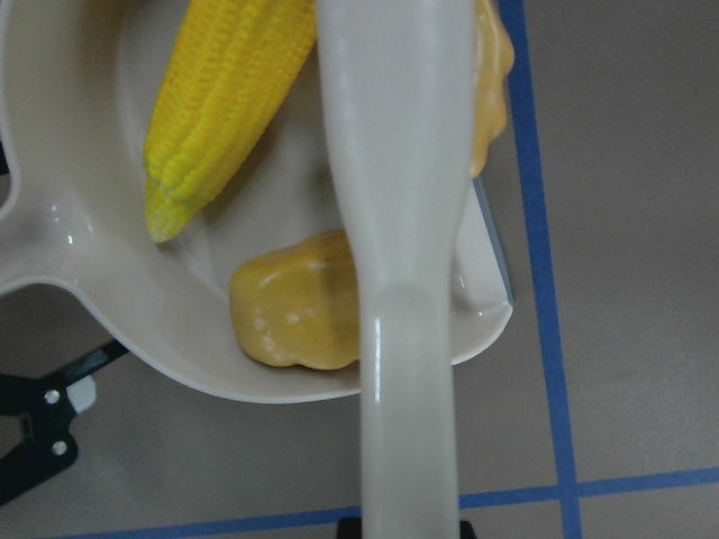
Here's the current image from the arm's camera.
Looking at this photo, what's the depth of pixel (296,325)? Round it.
approx. 0.22 m
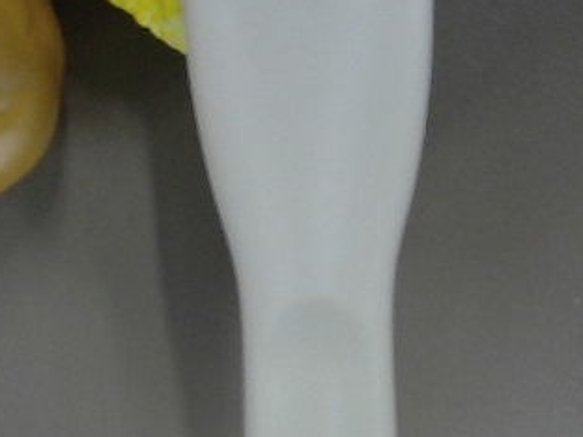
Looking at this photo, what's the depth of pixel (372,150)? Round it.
approx. 0.12 m
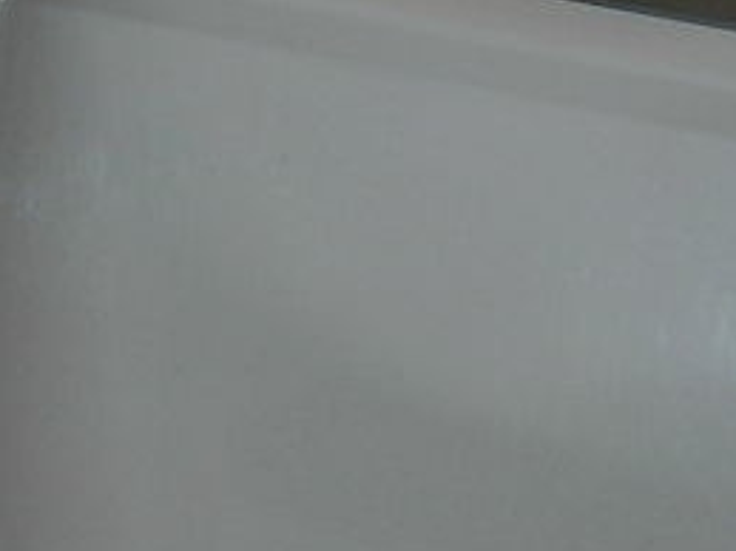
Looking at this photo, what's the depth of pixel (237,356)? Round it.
approx. 0.23 m
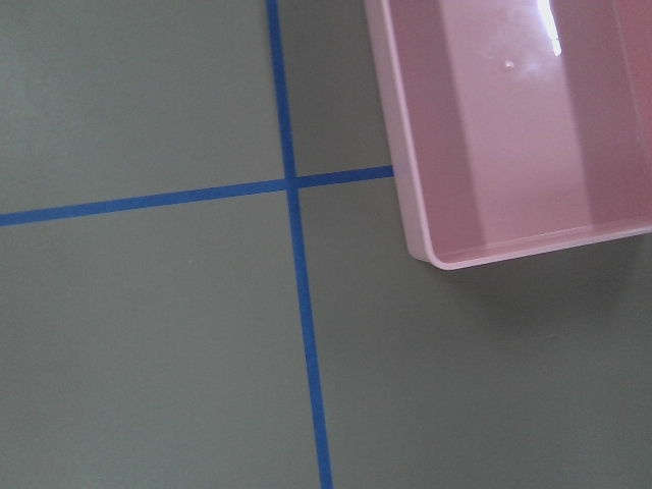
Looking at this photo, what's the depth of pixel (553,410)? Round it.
approx. 0.40 m
